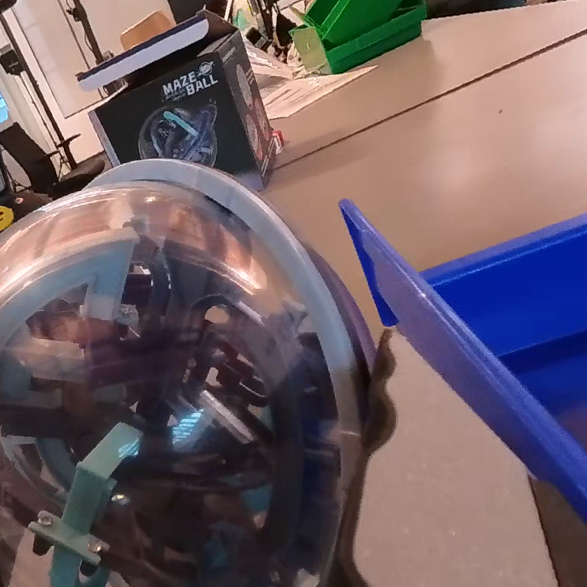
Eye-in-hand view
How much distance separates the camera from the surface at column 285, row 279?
138 mm

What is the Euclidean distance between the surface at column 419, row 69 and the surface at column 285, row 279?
960 mm

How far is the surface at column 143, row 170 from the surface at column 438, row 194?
389 mm

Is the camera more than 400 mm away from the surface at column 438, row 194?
yes

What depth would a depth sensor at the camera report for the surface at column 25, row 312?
131 mm

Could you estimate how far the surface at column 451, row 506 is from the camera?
85 mm

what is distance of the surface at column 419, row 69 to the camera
1019 mm

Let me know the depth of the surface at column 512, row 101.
675 mm

